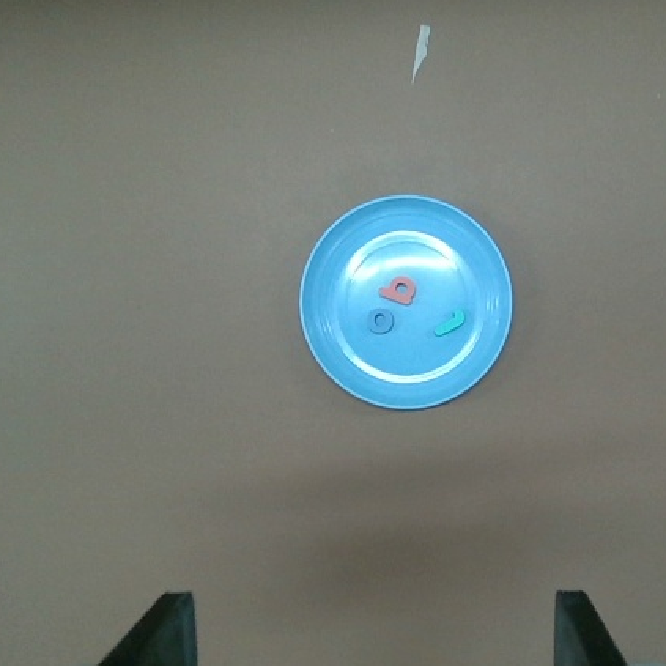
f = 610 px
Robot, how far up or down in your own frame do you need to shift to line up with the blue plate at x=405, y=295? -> Up 3.9 inches.
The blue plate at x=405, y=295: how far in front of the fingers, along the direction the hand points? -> 17.0 inches.
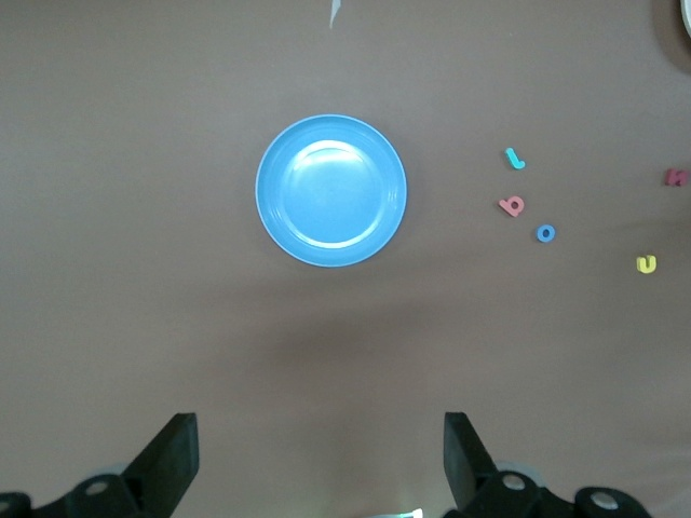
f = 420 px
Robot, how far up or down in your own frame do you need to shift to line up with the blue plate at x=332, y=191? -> Up 4.9 inches.
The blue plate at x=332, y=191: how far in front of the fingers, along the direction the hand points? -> 16.3 inches.
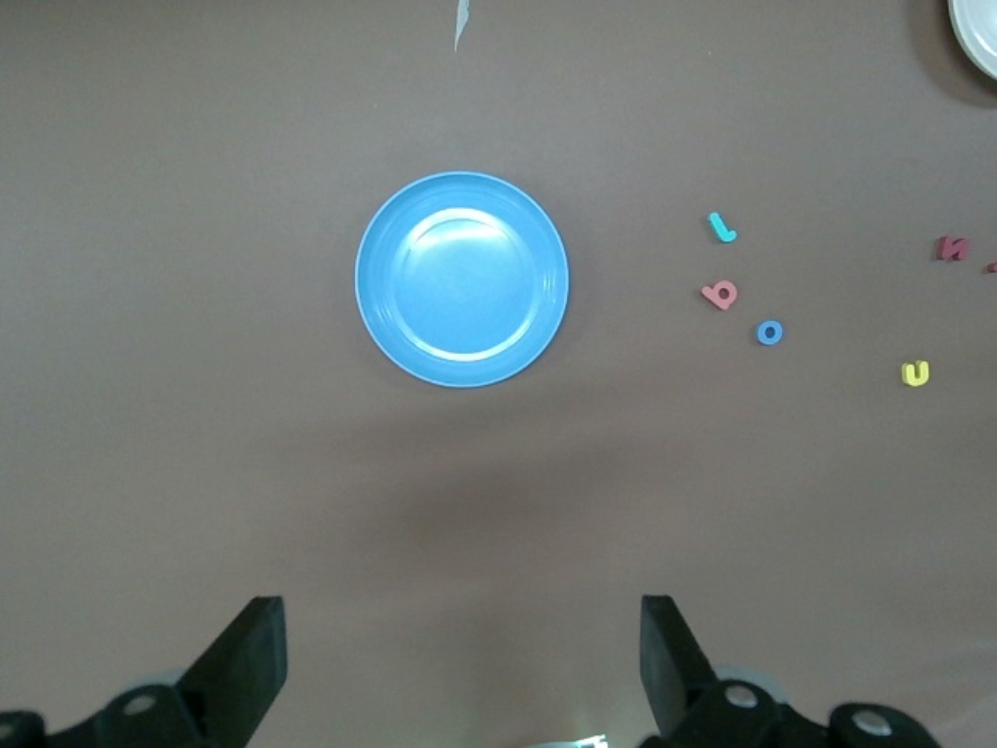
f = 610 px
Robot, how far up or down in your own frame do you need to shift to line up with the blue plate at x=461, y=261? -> Up 5.5 inches.
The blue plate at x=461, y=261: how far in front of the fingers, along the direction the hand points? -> 16.7 inches.
